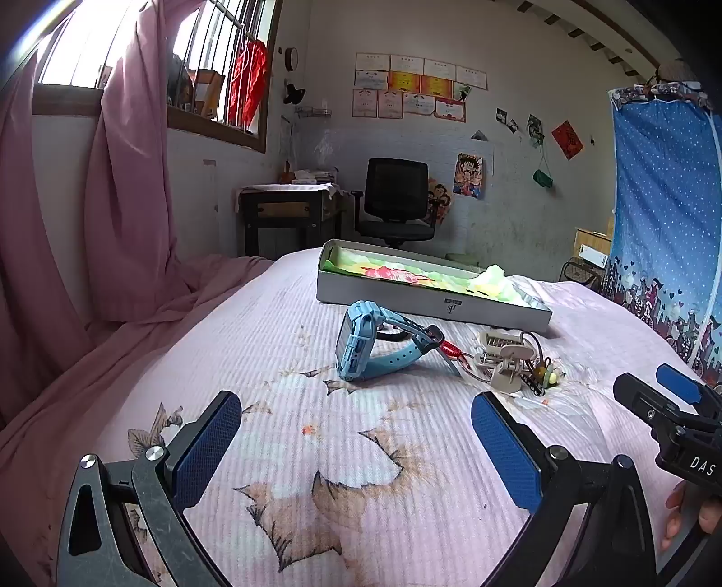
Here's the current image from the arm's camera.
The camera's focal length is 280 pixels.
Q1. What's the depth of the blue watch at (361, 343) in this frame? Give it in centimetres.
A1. 18.0 cm

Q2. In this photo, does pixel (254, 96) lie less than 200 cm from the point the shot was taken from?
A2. yes

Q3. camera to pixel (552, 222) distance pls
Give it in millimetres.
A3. 2080 mm

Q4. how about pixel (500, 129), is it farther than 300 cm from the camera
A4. no

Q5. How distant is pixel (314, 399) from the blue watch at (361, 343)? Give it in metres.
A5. 0.048 m

